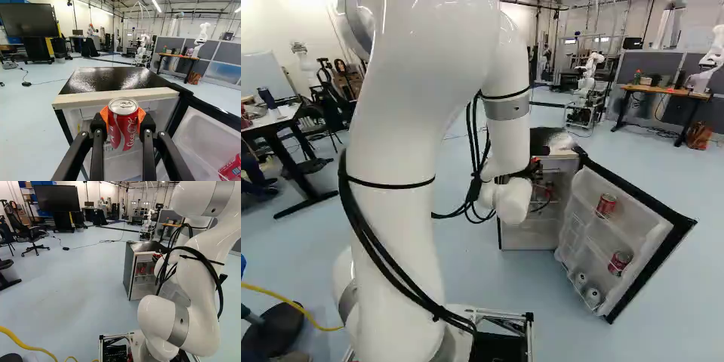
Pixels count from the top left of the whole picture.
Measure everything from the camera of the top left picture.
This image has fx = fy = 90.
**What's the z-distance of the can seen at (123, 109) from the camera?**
0.15 metres.

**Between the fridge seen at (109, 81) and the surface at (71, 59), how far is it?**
5.18 metres.

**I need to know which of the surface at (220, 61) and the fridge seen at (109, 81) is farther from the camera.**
The surface at (220, 61).

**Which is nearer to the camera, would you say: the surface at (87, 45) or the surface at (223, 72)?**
The surface at (223, 72).

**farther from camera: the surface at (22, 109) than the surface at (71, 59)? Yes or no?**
No.

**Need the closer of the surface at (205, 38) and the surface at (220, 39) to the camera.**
The surface at (205, 38).

